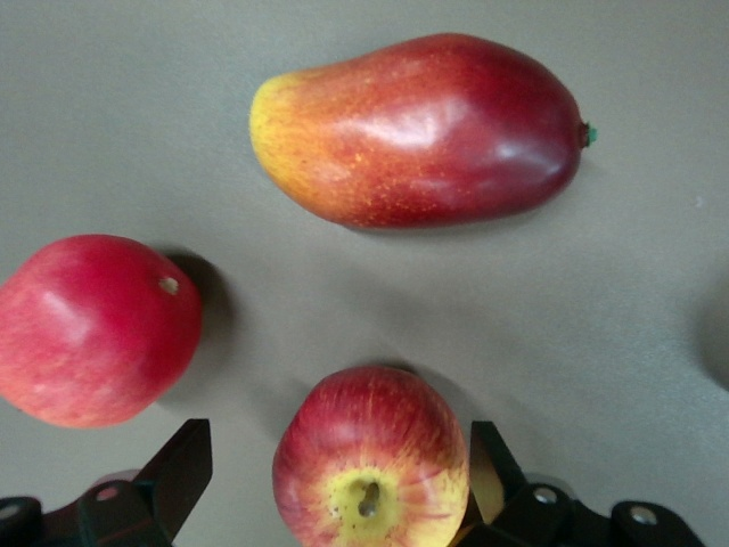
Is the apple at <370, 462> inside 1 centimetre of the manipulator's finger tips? no
